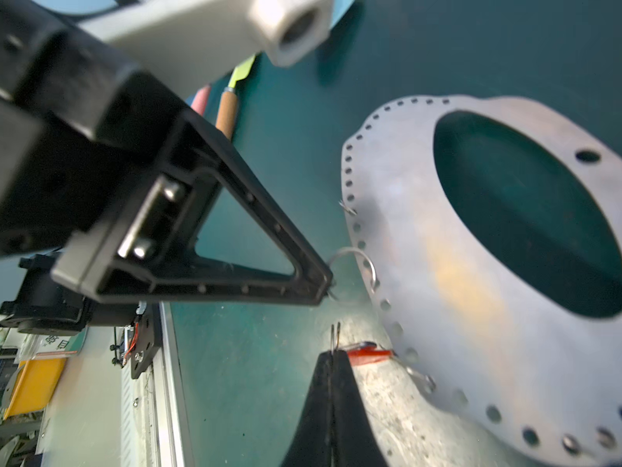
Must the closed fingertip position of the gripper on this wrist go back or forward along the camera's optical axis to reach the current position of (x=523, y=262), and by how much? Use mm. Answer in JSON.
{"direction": "forward", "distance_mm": 21}

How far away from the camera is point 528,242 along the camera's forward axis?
11.9 centimetres

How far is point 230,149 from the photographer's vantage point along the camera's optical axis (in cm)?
10.2

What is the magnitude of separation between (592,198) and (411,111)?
107mm

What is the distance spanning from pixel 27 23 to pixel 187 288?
0.283 feet

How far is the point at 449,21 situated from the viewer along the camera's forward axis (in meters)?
0.174

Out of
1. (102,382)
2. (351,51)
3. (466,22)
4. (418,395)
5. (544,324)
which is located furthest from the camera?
(102,382)

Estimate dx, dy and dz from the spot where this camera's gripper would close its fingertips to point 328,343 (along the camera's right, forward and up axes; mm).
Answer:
(7, 89, -27)

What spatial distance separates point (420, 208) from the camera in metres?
0.148

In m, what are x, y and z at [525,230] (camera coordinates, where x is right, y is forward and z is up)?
(0.105, 0.120, 0.001)

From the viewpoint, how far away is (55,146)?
0.074m

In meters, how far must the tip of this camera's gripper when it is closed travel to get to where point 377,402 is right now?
0.080

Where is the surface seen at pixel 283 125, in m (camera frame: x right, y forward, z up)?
(-0.030, 0.297, 0.118)

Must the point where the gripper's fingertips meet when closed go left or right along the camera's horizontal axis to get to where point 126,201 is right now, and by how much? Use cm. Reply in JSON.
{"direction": "left", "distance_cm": 7.2}

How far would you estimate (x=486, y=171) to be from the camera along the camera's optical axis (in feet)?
0.450

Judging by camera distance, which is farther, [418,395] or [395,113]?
[395,113]

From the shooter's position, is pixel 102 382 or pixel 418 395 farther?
pixel 102 382

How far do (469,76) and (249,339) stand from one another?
25.8cm

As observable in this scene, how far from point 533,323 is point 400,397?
76 millimetres

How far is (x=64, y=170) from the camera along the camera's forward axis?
0.080 meters

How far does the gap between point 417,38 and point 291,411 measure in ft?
0.916

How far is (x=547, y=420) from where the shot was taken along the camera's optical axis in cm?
9.5

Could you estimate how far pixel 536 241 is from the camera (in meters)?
0.116

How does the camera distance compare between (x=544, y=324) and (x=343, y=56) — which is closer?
(x=544, y=324)

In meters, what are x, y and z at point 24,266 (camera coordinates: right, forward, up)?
(-0.331, 0.334, -0.035)

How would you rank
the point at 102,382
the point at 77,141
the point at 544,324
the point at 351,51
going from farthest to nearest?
the point at 102,382, the point at 351,51, the point at 544,324, the point at 77,141

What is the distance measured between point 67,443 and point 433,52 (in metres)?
0.772
